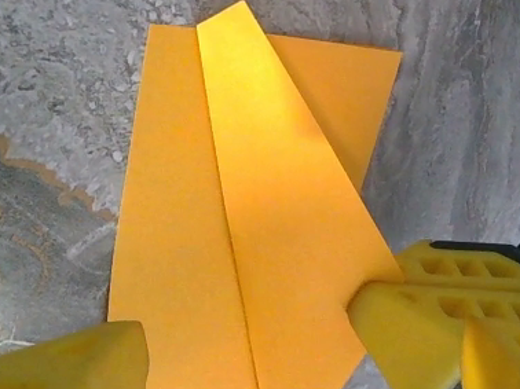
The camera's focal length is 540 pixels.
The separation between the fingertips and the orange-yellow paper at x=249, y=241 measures 0.066 m.
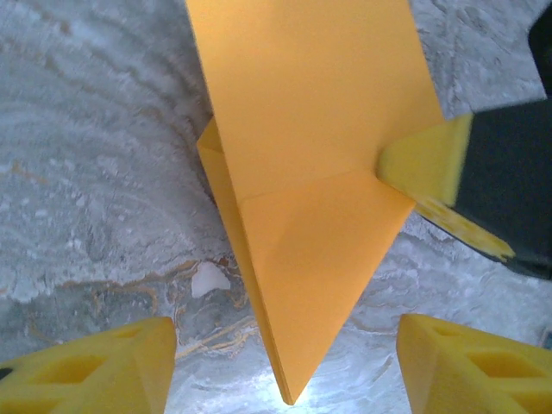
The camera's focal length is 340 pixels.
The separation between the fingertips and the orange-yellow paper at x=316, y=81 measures 0.100 m.
